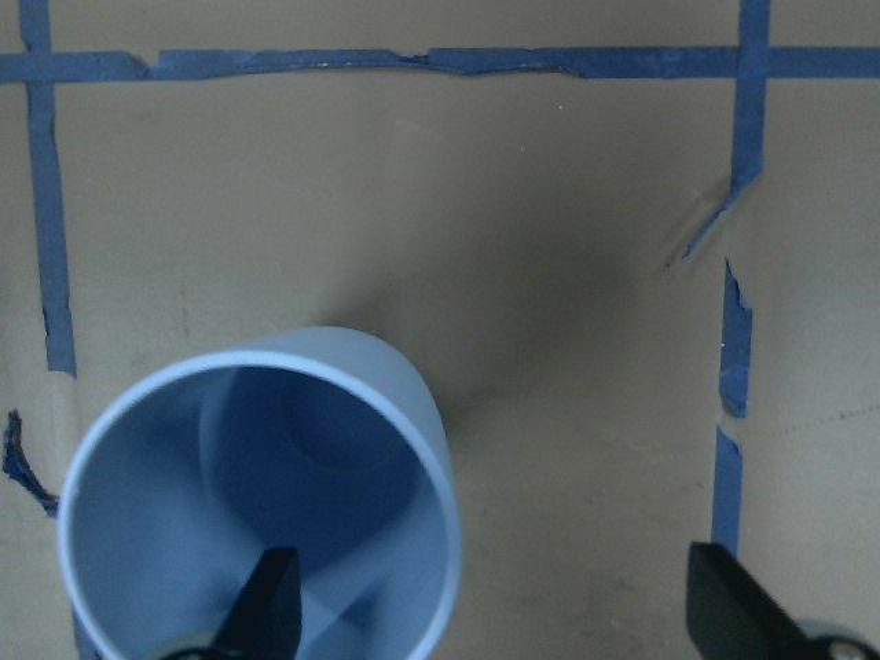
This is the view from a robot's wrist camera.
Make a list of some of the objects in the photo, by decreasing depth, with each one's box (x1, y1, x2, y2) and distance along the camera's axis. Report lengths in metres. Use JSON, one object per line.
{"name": "blue tape", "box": [1, 410, 59, 518], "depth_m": 0.230}
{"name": "blue tape", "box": [711, 428, 744, 557], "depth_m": 0.225}
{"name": "light blue plastic cup", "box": [59, 327, 461, 660], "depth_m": 0.225}
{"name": "blue tape", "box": [719, 263, 752, 418], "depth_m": 0.218}
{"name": "blue tape", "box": [19, 0, 76, 375], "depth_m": 0.208}
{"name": "blue tape", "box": [0, 47, 880, 84], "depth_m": 0.206}
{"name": "blue tape", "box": [682, 0, 770, 260], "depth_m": 0.206}

